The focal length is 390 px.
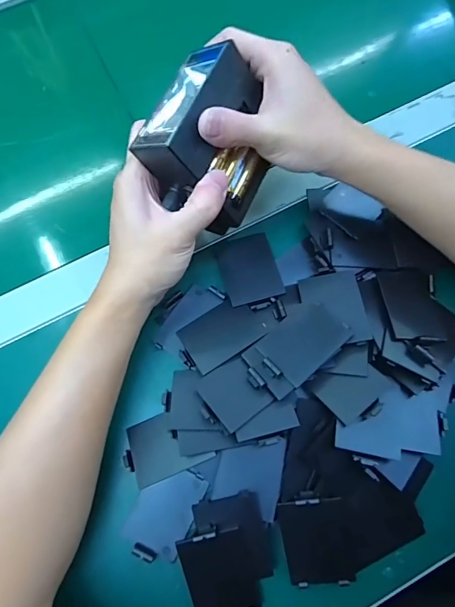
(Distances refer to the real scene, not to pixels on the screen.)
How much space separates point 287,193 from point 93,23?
0.388 m

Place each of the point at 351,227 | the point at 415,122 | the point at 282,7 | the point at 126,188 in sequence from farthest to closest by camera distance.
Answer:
1. the point at 282,7
2. the point at 415,122
3. the point at 351,227
4. the point at 126,188

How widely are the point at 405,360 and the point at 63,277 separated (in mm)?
297

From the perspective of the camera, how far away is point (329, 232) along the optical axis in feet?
1.036

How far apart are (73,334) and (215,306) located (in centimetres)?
11.2

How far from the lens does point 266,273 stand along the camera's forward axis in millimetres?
325

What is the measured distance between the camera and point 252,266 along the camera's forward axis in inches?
12.95

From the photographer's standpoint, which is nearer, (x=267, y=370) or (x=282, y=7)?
(x=267, y=370)

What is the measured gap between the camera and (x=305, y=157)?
10.52 inches

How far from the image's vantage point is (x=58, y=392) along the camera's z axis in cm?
25.0

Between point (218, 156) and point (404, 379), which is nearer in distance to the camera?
point (218, 156)

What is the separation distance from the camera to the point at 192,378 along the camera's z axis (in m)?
0.293

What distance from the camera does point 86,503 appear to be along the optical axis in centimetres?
26.6

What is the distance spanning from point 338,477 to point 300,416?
4.9 cm

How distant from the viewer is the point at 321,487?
27.2 centimetres

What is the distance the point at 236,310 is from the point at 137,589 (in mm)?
212

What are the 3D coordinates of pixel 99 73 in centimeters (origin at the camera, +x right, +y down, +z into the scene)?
(-18.6, -33.3, 56.6)

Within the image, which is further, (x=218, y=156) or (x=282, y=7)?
(x=282, y=7)

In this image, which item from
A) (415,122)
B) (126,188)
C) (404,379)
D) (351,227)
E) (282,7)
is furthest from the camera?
(282,7)

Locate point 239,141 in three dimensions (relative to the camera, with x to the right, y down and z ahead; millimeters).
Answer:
(8, -102, 244)

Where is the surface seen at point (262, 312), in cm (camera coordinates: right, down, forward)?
(2.8, 0.8, 30.9)

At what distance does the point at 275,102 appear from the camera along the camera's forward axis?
25.1 cm

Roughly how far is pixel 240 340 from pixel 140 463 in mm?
116
